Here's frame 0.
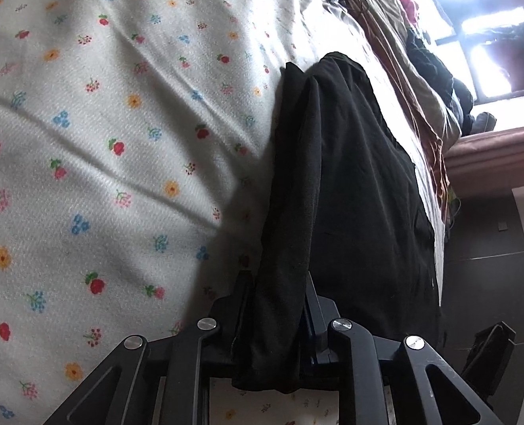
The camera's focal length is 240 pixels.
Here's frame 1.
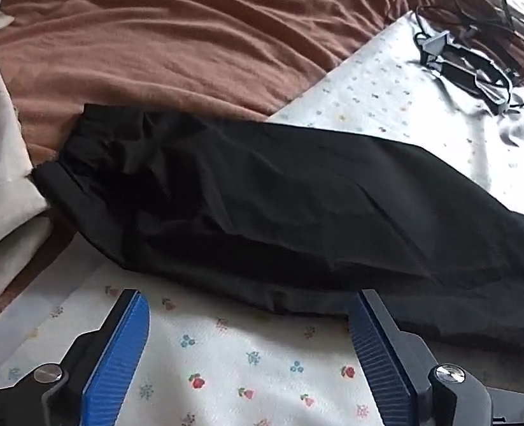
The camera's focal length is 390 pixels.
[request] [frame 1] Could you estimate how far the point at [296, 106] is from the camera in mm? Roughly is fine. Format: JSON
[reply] {"value_mm": 312}
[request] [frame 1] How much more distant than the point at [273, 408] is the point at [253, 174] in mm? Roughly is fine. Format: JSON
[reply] {"value_mm": 54}
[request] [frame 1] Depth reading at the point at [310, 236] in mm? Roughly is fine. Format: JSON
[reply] {"value_mm": 205}
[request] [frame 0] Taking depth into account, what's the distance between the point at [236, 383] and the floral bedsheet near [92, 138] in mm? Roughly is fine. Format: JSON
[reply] {"value_mm": 107}
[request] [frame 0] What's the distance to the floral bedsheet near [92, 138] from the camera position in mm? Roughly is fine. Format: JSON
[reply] {"value_mm": 71}
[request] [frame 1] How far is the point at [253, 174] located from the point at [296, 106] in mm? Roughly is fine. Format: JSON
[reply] {"value_mm": 117}
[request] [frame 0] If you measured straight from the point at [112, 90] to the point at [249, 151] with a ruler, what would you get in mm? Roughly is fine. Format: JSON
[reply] {"value_mm": 79}
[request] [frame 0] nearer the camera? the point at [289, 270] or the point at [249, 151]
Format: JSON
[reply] {"value": "point at [289, 270]"}
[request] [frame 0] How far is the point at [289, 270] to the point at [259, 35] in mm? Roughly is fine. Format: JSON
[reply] {"value_mm": 175}
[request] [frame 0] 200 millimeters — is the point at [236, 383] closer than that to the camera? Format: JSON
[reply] {"value": true}
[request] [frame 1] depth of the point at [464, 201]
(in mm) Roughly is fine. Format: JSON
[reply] {"value_mm": 254}
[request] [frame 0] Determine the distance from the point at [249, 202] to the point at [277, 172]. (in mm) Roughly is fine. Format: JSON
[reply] {"value_mm": 29}
